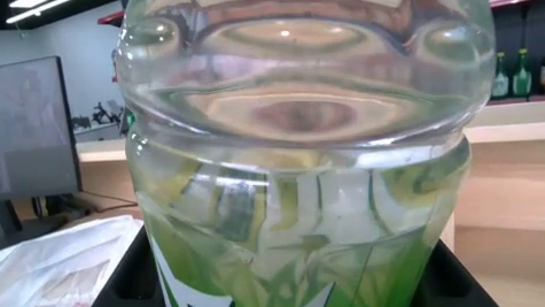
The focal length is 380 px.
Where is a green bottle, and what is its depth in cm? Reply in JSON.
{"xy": [522, 77], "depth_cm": 165.0}
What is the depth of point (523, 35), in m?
1.68
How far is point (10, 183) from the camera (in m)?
0.84
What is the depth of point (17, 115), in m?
0.81
